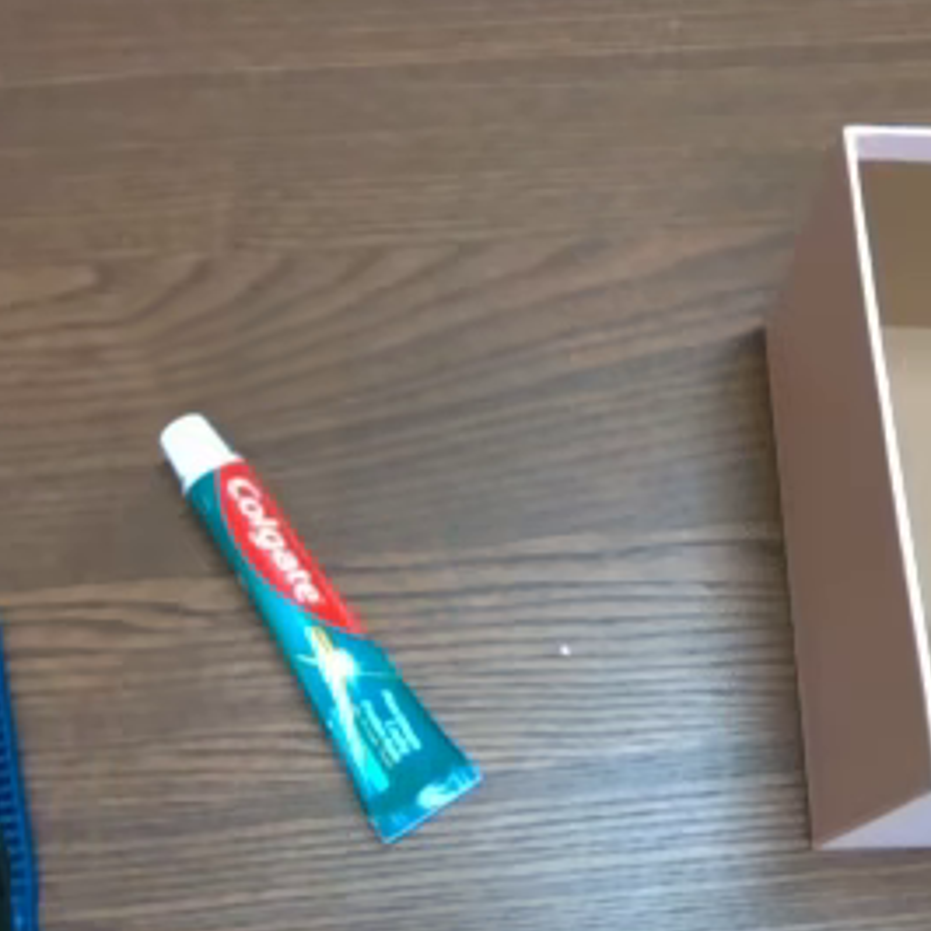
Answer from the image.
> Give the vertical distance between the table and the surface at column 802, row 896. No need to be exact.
0 millimetres.
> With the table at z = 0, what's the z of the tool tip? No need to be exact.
243 millimetres.
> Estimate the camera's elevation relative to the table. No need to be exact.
343 millimetres.
